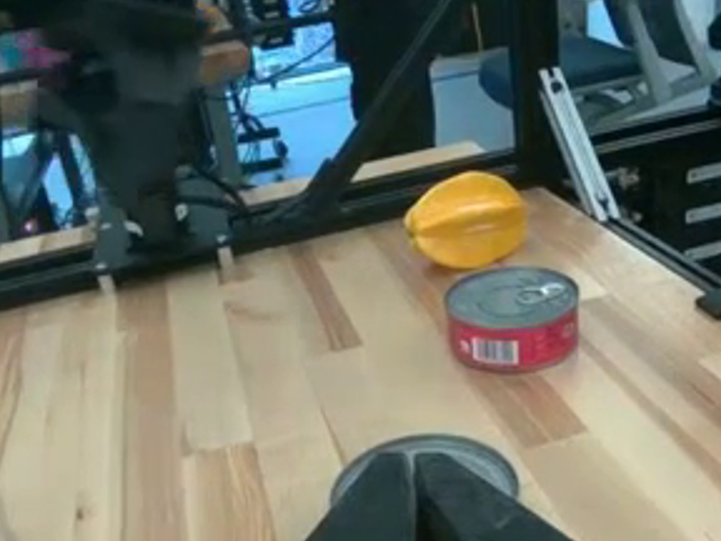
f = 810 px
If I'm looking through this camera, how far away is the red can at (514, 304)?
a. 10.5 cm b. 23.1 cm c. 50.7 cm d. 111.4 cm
c. 50.7 cm
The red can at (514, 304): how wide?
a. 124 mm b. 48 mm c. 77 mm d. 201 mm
c. 77 mm
